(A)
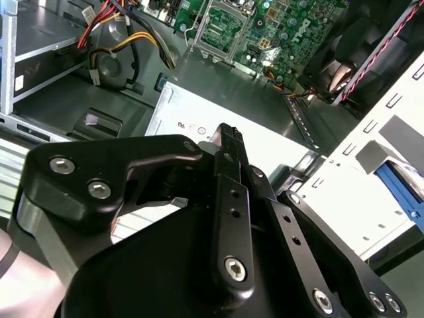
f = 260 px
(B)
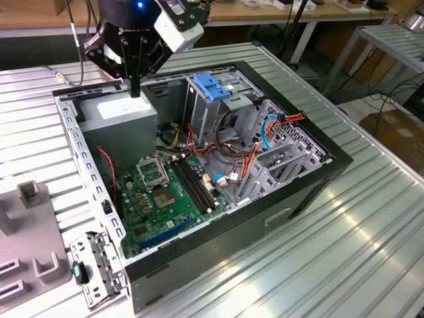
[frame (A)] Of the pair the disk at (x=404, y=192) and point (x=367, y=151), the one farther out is point (x=367, y=151).
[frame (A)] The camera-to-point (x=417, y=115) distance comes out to 0.34 m.
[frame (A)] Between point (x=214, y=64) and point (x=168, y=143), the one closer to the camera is point (x=168, y=143).
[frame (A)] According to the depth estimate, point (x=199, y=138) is 0.22 m from the camera.
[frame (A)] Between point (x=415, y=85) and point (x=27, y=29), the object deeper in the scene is point (x=27, y=29).
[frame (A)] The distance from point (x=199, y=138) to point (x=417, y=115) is 0.31 m.
